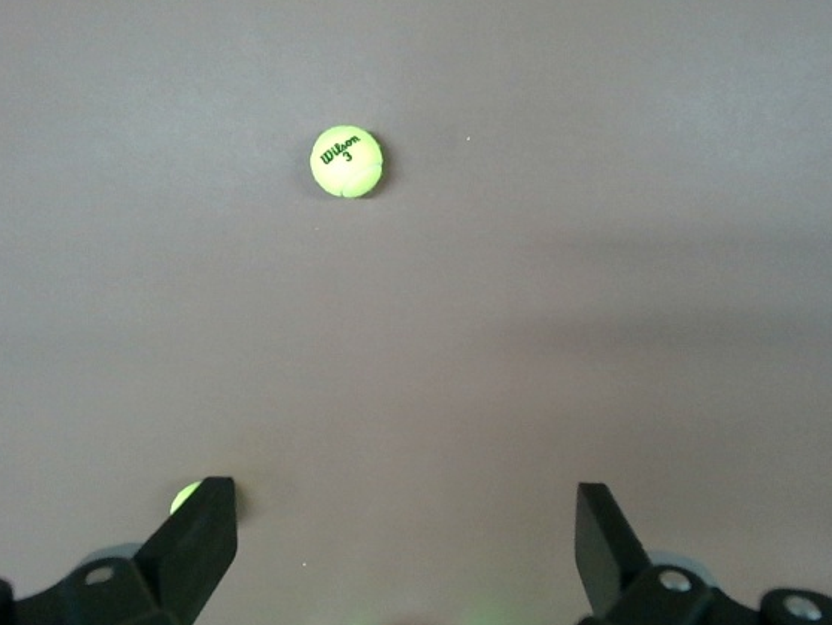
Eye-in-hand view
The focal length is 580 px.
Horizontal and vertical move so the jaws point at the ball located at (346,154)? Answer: Left: 0.080 m, then up: 0.160 m.
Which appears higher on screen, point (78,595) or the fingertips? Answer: The fingertips.
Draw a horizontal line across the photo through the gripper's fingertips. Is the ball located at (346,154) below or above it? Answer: Above.
